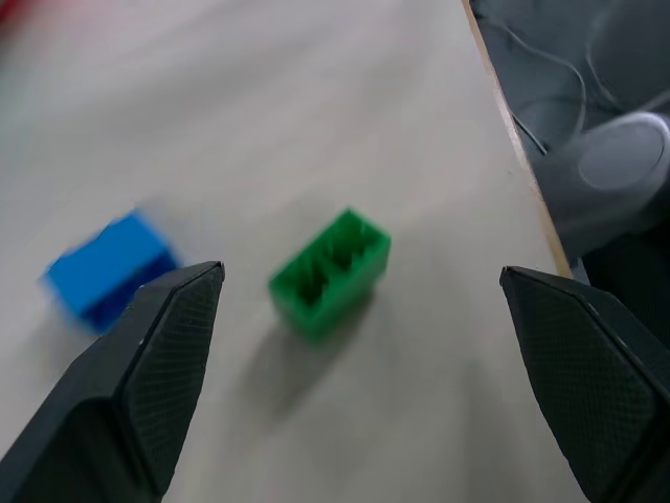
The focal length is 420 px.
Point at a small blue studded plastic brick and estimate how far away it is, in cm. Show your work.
Position in the image: (106, 267)
Opposite edges: (66, 308), (154, 231)
Size in the image = √((154 − 66)² + (308 − 231)²) = 117 px
Physical size ≈ 3.1 cm
Distance = focal length × physical size ÷ size in the image = 420 × 3.1 ÷ 117 = 11.1 cm
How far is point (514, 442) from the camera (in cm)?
9.7
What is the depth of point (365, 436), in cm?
10.5
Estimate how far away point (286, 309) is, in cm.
12.0
